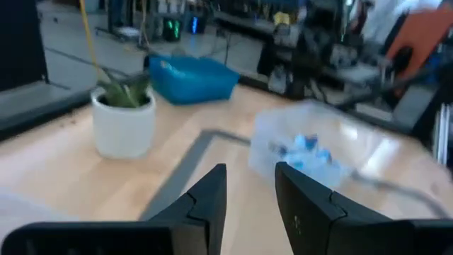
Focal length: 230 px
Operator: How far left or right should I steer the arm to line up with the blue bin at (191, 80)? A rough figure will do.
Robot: 87 mm to the left
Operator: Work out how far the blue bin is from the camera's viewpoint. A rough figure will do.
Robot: 466 mm
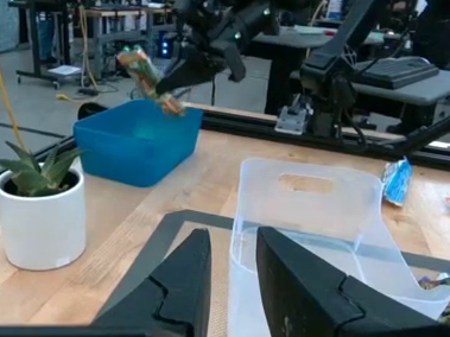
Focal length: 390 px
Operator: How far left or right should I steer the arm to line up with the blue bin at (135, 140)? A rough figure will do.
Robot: 89 mm to the left
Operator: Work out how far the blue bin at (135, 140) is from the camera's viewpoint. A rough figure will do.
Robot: 497 mm
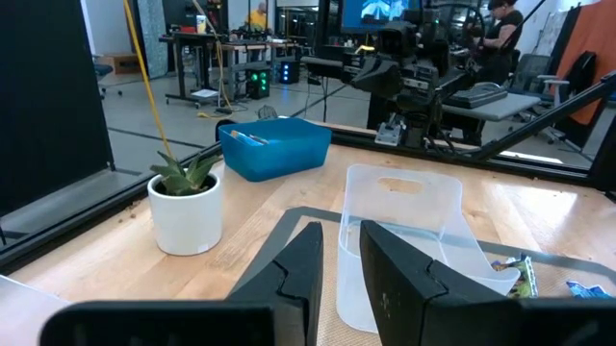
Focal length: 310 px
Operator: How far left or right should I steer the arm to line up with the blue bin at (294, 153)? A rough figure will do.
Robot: 41 mm to the left
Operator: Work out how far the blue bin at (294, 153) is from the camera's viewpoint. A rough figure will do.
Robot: 551 mm
